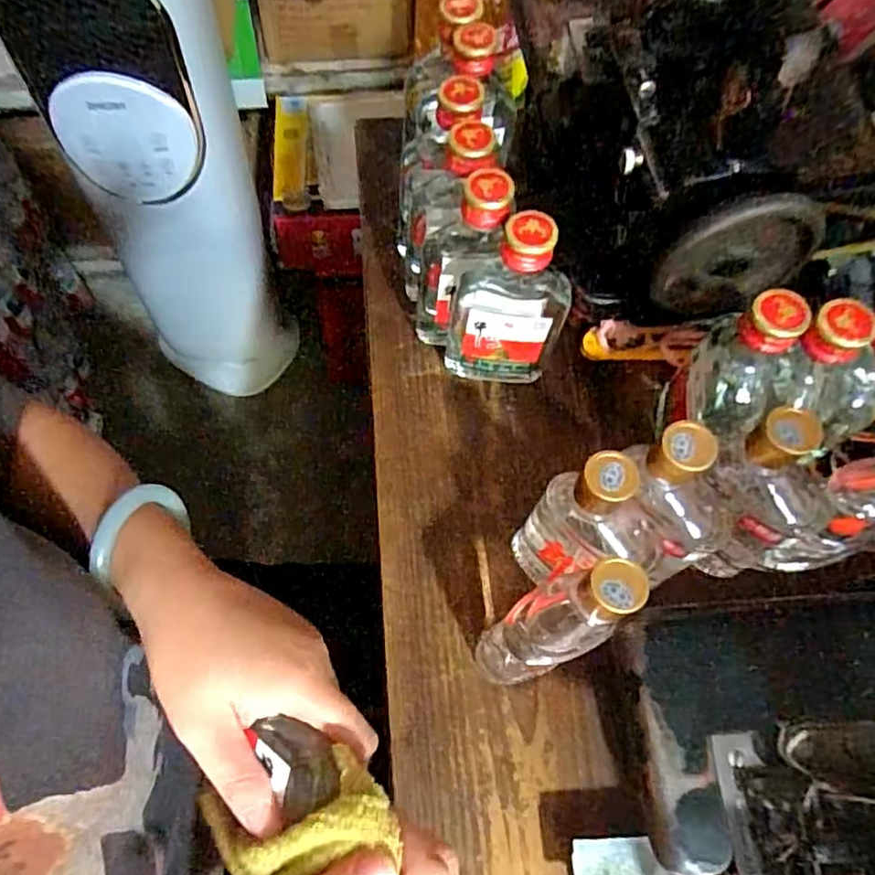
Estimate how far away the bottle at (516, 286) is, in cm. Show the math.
Edges: (530, 209), (501, 383)
Actual size ≈ 10.9 cm
Apparent size = sqrt((530 - 501)^2 + (383 - 209)^2) = 176 px
Focal length ≈ 630 px
Distance from the camera = focal length * actual size / apparent size = 630 * 10.9 / 176 = 39.0 cm
